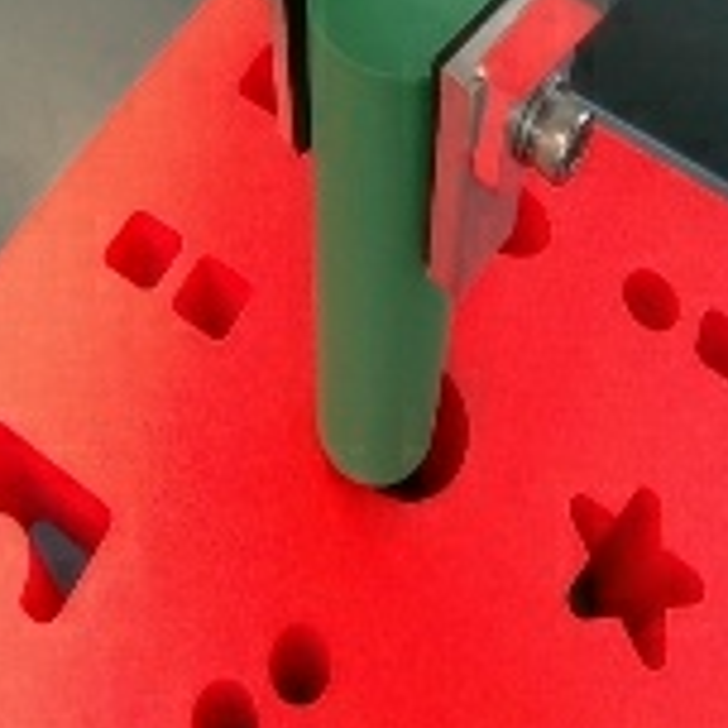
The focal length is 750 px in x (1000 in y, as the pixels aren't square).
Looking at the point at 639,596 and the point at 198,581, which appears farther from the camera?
the point at 639,596

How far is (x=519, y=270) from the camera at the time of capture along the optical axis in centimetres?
23.4

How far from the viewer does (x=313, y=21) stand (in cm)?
12.2

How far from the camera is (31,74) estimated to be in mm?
311

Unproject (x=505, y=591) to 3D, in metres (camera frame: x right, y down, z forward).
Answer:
(0.036, 0.043, 0.192)

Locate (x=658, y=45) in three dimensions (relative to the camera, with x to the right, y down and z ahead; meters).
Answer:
(0.125, -0.101, 0.313)

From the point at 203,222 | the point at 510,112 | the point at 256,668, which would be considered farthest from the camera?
the point at 203,222

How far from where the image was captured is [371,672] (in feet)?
0.591

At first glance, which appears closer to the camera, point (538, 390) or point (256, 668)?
point (256, 668)

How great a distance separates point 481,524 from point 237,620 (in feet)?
0.215

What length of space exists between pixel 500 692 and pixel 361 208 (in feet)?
0.324

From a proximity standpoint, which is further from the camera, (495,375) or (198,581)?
(495,375)

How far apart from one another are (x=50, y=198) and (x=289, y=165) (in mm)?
74

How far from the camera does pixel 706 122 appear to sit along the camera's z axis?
32.1cm

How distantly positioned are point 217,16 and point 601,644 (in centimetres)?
20.0

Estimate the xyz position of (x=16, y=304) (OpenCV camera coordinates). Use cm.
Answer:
(-9.9, -1.3, 20.9)

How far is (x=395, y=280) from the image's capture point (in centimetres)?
14.5

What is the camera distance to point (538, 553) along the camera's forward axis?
0.647ft

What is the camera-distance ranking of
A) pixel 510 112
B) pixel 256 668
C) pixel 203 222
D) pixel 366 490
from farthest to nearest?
pixel 203 222
pixel 366 490
pixel 256 668
pixel 510 112

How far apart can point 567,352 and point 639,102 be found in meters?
0.150

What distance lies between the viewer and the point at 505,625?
189 millimetres

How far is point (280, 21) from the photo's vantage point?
131mm

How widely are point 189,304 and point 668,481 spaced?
143mm
